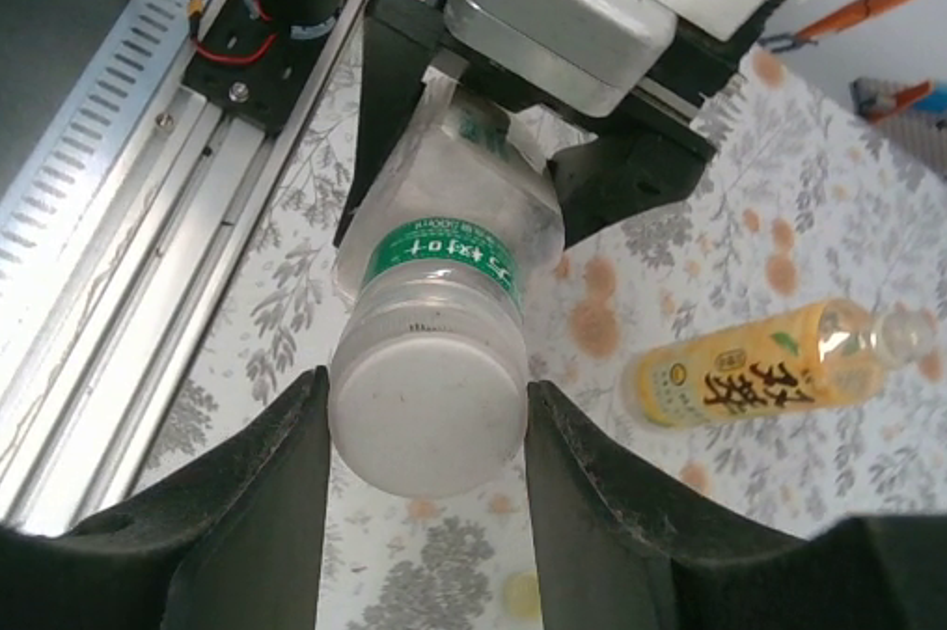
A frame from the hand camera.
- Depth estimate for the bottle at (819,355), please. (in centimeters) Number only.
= 40.6
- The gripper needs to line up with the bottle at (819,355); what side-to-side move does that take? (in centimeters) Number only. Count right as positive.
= +21.2
